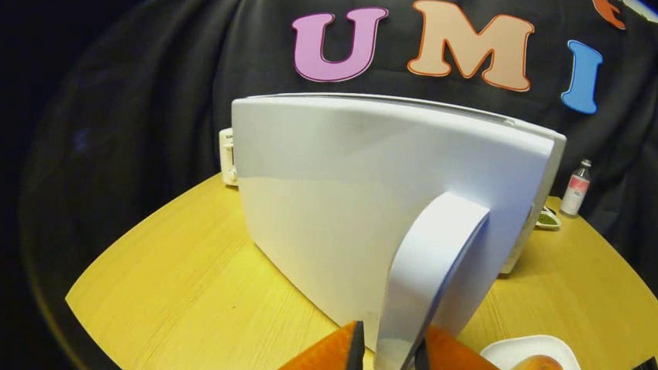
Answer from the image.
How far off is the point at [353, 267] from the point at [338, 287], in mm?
41 mm
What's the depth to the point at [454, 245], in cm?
7 cm
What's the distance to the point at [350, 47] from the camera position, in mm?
631 mm
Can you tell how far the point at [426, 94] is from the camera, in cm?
60 cm
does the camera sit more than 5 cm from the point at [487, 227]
yes
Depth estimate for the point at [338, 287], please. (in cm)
18 cm
